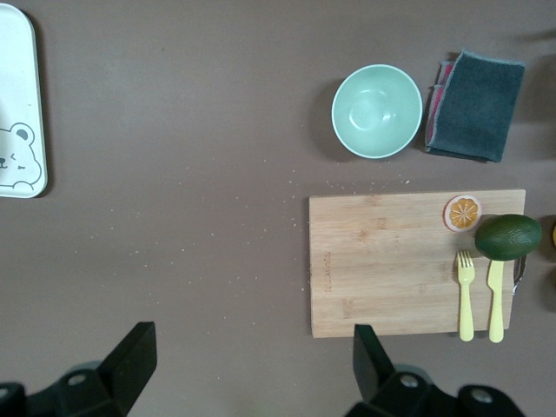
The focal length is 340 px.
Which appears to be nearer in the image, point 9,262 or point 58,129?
point 58,129

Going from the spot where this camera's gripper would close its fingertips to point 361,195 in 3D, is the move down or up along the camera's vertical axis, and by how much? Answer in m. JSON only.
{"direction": "up", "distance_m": 0.082}

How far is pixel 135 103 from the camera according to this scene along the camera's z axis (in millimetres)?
490

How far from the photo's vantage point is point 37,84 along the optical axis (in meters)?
0.48

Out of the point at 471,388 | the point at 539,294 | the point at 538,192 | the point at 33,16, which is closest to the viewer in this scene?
the point at 471,388

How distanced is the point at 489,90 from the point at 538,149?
127 mm

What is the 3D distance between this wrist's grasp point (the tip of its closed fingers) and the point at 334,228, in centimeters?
36.6

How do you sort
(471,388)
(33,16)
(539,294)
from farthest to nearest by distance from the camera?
1. (539,294)
2. (33,16)
3. (471,388)

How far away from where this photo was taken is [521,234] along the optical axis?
453 mm

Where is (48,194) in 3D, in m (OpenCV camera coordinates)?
(-0.362, -0.025, 0.519)

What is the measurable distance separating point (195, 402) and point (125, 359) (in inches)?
22.57

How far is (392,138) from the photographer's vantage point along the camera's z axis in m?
0.47

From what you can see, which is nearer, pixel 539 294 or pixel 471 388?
pixel 471 388

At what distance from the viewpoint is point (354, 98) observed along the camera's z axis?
0.47m

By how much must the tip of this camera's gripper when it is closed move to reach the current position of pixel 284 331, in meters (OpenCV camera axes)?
(0.018, 0.147, 0.406)

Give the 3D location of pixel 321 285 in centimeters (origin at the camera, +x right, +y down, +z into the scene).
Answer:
(6.7, 12.0, 53.7)

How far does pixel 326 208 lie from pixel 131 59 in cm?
35.5

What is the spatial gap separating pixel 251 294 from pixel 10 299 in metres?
0.40

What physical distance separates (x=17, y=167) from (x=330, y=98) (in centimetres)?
48.2

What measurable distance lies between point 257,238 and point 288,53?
0.28m

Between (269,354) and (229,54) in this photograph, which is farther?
(269,354)

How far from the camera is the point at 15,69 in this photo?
0.48 meters

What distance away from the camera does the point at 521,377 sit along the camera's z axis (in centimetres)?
58.7

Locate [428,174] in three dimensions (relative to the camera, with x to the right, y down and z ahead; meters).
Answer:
(0.227, -0.055, 0.511)

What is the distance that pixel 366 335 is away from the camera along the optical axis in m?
0.13

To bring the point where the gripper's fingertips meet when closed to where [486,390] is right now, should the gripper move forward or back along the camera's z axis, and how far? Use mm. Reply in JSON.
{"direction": "back", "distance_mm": 67}

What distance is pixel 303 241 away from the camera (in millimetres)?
535
